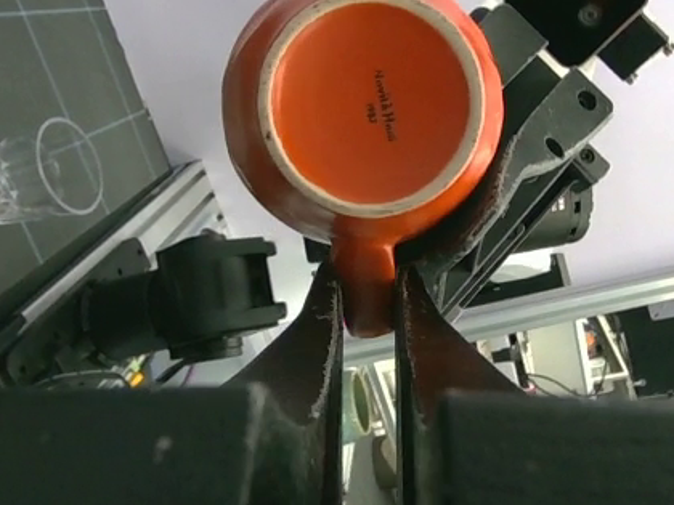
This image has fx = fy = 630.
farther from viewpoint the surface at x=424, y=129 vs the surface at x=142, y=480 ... the surface at x=424, y=129
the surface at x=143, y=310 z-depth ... 18.5 in
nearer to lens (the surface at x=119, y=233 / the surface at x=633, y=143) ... the surface at x=119, y=233
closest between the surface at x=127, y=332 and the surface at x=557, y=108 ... the surface at x=557, y=108
